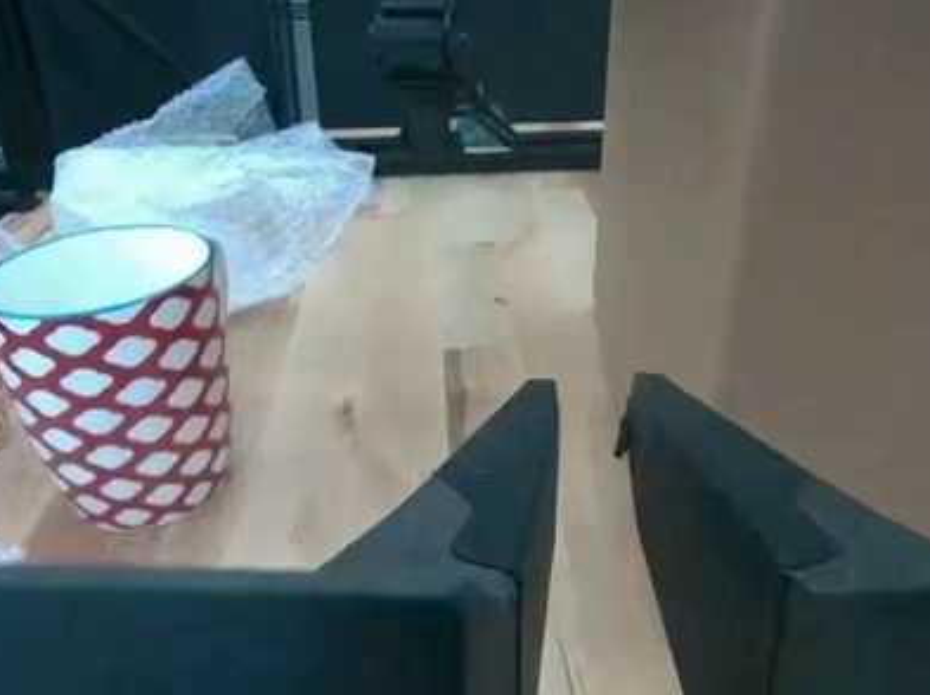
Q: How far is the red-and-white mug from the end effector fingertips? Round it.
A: 23 cm.
